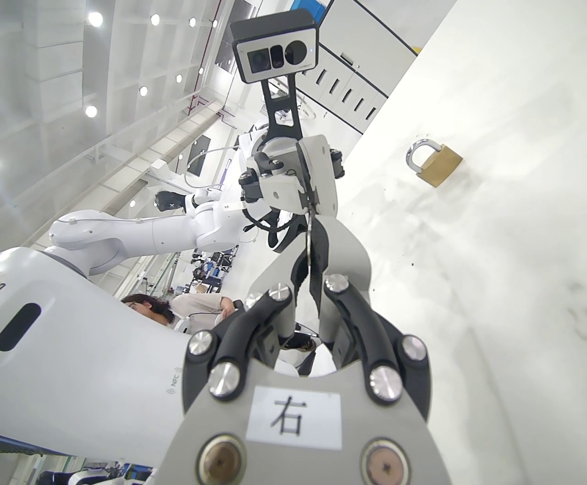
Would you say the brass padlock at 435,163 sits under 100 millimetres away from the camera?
nope
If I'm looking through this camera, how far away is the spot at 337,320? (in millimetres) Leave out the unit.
83
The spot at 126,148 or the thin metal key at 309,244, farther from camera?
spot at 126,148
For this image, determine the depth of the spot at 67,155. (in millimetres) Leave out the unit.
3128
